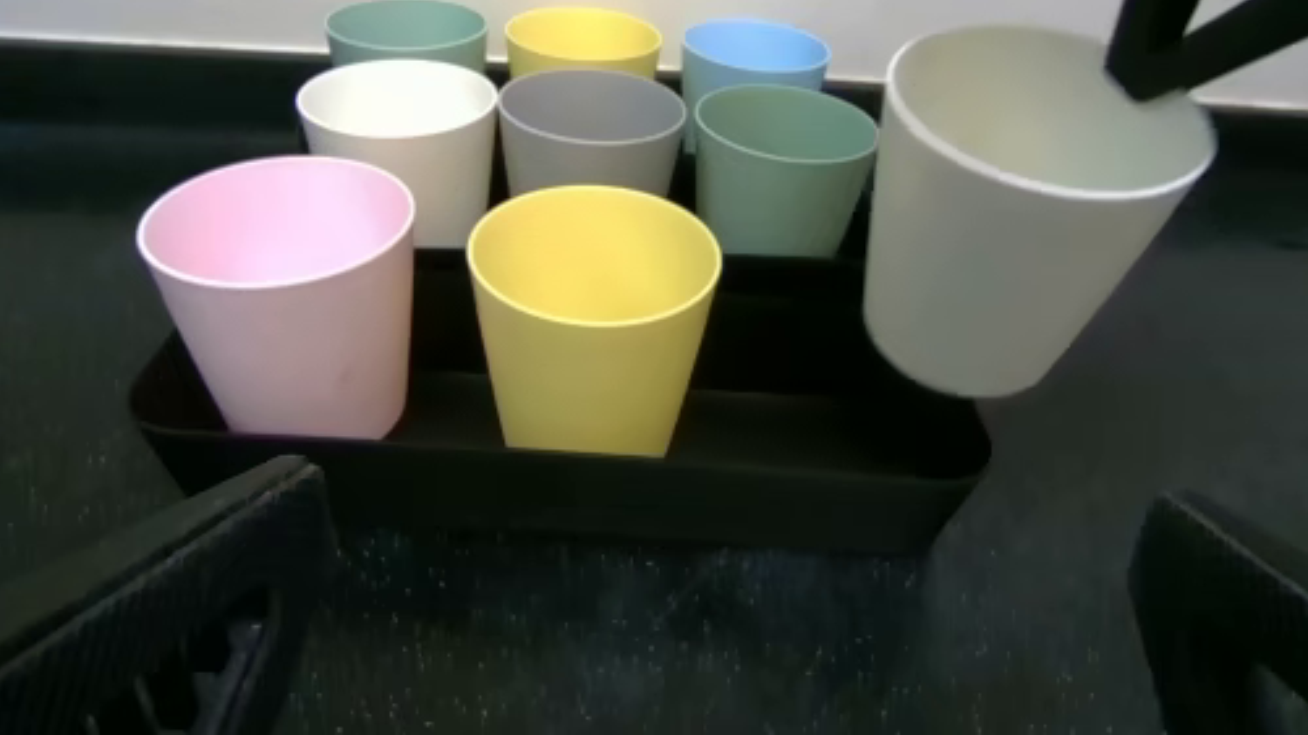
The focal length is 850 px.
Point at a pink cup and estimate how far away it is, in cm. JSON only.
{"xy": [273, 241], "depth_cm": 29.9}
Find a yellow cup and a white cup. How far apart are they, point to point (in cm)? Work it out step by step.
Yellow cup: at (592, 260), depth ≈ 30.7 cm
White cup: at (987, 129), depth ≈ 23.7 cm
Difference in the image plane ≈ 12.4 cm
Depth difference = 30.7 - 23.7 = 7.0 cm
Distance = √(difference in the image plane² + depth difference²) = √(12.4² + 7.0²) = 14.2 cm
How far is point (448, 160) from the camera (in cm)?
34.0
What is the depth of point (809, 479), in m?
0.264
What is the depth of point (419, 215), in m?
0.343
